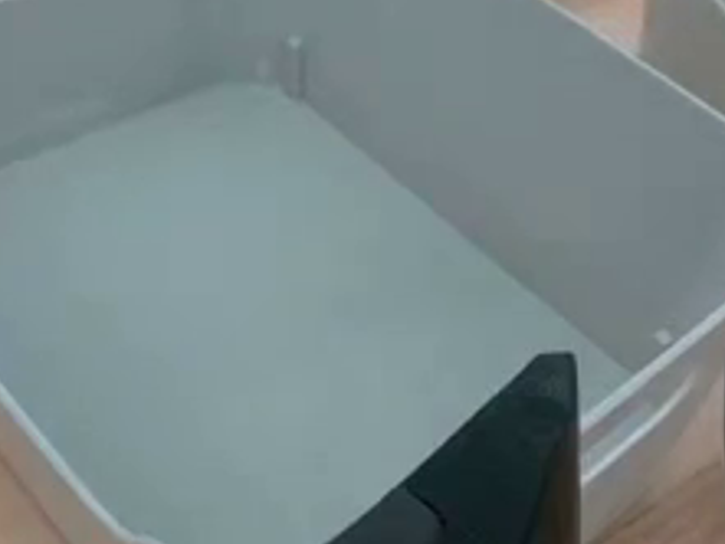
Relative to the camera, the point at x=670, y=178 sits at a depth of 9 in.
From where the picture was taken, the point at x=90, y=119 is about 12 in away.
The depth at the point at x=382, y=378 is 10 in.
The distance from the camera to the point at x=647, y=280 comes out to 10 in.
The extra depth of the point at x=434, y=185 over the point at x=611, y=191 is 2 in.
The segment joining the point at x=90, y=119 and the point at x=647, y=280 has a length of 6 in.
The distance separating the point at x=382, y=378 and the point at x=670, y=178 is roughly 3 in.
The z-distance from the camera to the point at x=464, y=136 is 11 in.
